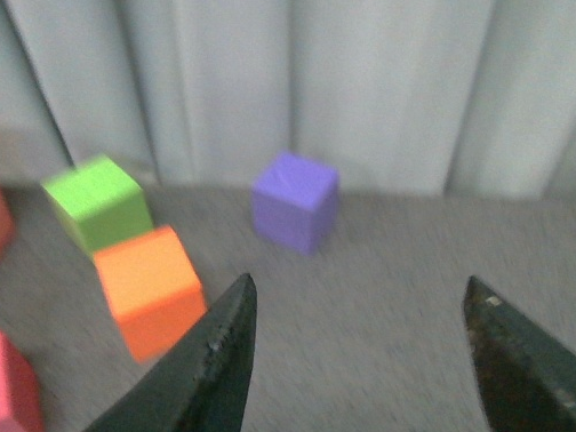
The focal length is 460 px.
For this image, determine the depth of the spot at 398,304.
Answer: That's 40.1 centimetres.
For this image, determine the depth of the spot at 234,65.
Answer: That's 39.7 centimetres.
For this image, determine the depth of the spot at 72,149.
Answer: That's 46.8 centimetres.
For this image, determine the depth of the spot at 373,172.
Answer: That's 48.7 centimetres.
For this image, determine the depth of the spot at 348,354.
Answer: That's 36.4 centimetres.
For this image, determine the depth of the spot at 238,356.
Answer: That's 8.6 centimetres.
